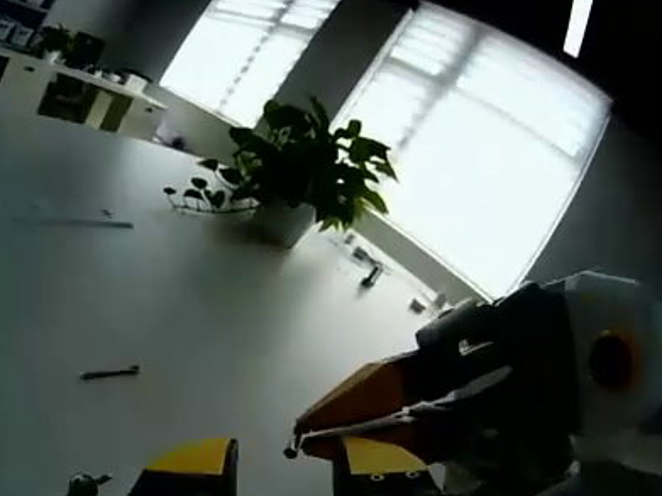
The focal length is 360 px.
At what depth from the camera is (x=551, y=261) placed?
6.654ft

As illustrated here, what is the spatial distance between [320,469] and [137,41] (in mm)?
5583

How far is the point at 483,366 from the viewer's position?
0.143 meters

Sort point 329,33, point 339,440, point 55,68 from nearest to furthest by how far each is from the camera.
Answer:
point 339,440
point 55,68
point 329,33

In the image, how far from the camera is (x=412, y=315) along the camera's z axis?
1099mm

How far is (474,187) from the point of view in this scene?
2278 mm

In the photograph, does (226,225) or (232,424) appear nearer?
(232,424)

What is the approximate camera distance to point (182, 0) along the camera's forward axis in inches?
145.28

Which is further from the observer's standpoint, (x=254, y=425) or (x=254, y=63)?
(x=254, y=63)

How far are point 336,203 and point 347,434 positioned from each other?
0.716 metres

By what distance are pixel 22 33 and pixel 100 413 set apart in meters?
5.513

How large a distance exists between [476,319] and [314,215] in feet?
2.362

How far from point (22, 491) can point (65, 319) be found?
17.4 cm

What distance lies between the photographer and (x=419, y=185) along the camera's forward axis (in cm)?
243.3

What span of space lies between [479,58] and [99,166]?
264.0 cm

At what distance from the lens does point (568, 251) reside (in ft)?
6.506

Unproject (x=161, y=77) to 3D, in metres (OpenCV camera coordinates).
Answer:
(-1.979, -2.174, 3.664)

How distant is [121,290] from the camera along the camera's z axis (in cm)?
33.9

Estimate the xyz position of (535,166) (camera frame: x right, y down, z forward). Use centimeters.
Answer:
(141.4, -57.7, 210.9)

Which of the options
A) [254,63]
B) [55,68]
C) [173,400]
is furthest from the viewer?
[254,63]

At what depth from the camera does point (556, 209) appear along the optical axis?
204.6 centimetres

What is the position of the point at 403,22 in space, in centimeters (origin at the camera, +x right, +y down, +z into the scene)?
(66.1, -185.5, 247.6)
